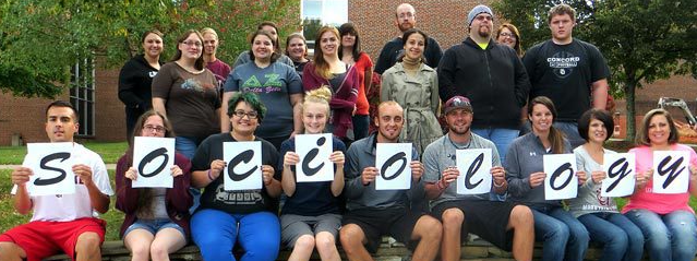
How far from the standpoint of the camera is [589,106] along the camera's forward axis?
17.5 feet

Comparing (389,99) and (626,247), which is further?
(389,99)

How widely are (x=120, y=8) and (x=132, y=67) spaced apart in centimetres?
224

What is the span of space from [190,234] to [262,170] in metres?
0.70

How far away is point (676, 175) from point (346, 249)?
2569 mm

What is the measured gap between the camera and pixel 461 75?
5239mm

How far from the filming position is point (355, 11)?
24.5 meters

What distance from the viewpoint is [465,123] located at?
14.6ft

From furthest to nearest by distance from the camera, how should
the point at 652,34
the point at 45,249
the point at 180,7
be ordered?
the point at 652,34, the point at 180,7, the point at 45,249

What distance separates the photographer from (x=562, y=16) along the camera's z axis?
17.0 ft

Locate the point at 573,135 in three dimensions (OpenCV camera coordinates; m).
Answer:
(1.96, 0.05, 5.11)

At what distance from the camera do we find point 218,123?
17.2ft

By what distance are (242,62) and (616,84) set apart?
1980 centimetres

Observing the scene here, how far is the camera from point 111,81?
101 feet

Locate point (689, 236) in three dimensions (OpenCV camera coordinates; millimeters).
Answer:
(2485, 770, 4257)

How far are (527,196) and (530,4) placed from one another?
15.5m

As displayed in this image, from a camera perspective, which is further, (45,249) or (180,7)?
(180,7)

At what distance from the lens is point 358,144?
14.9 feet

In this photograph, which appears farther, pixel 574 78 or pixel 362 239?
pixel 574 78

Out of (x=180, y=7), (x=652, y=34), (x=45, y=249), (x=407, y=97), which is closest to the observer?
(x=45, y=249)

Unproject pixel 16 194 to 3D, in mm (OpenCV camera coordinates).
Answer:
(-2242, 435, 3965)

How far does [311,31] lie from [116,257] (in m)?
19.5

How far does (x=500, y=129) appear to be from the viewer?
5.13 m
